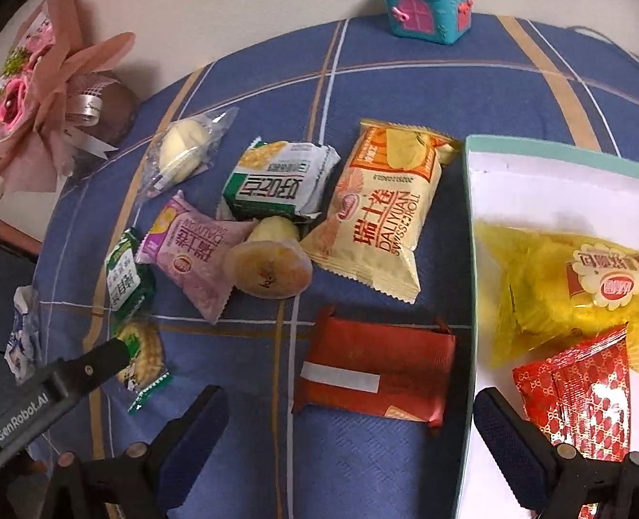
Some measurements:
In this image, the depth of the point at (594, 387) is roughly 7.3 centimeters.
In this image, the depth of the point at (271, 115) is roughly 23.4 centimeters.
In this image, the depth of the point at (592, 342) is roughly 7.8 centimeters.
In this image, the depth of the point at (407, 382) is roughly 11.0 centimeters.
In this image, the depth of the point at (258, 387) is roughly 15.4 centimeters.
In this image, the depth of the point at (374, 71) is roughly 21.9 centimeters.
